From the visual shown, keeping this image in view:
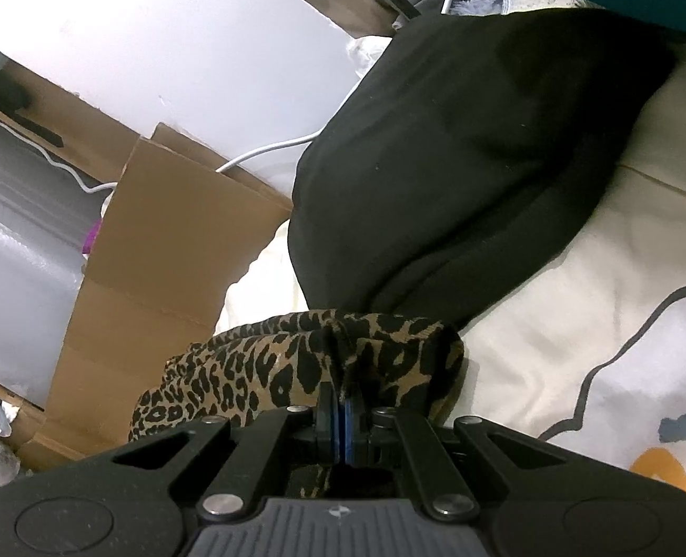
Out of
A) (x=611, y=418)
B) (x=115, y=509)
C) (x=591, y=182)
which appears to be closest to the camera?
(x=115, y=509)

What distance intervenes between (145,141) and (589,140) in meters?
0.408

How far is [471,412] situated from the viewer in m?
0.155

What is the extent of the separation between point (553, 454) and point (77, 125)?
0.909 metres

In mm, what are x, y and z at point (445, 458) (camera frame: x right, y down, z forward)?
(20, 35, 69)

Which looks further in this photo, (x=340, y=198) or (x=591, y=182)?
(x=340, y=198)

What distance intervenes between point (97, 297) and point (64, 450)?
1.921 ft

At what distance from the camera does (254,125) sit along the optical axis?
425 millimetres

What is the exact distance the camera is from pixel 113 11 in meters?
0.316

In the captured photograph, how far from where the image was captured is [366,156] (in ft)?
0.834

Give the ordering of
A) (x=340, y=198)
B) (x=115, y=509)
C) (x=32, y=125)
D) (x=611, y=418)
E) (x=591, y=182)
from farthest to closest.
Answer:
(x=32, y=125)
(x=340, y=198)
(x=591, y=182)
(x=611, y=418)
(x=115, y=509)

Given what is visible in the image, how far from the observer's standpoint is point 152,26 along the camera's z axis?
0.339 metres

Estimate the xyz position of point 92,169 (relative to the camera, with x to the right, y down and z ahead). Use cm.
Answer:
(-55.2, -24.8, 71.3)

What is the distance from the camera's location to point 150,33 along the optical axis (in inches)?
13.54

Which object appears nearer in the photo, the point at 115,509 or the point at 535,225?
the point at 115,509

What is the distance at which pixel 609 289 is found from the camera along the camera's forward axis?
12.8cm

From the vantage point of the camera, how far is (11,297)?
1.874 feet

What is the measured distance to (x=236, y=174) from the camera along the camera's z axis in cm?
44.4

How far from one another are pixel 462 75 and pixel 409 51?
0.356 ft

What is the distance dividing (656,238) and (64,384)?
2.970 ft

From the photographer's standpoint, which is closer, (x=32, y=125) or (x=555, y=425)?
(x=555, y=425)

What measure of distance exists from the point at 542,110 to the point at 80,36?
48.9cm

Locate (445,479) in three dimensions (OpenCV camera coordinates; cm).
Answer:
(1.8, 3.6, 6.1)
